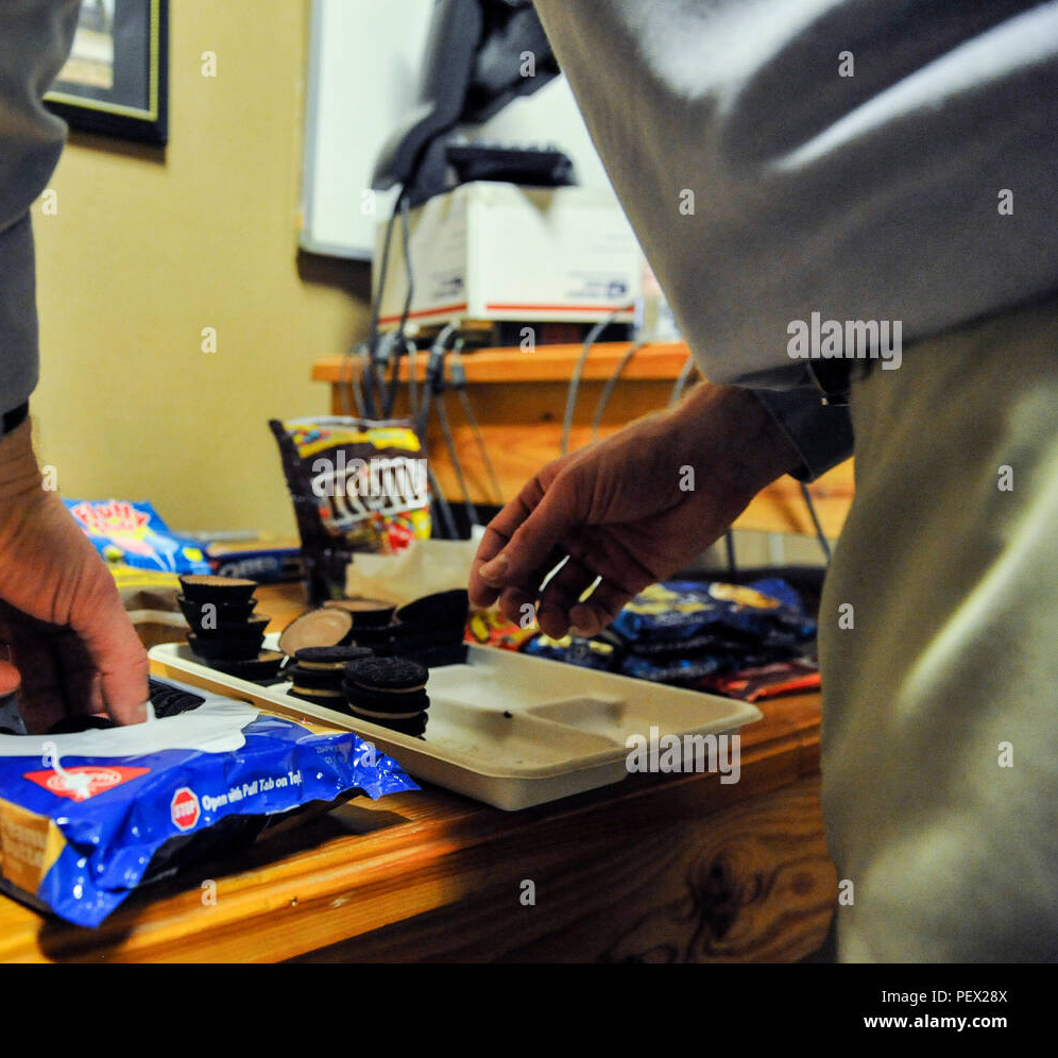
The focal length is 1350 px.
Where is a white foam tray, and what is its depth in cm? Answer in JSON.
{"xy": [506, 722], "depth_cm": 70.0}
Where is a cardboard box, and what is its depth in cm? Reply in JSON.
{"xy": [512, 256], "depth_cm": 123.3}
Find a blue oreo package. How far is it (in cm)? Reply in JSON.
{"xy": [74, 783], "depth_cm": 48.2}
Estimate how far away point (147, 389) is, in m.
1.374
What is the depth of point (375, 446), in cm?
105.3
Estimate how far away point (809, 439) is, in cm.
63.9
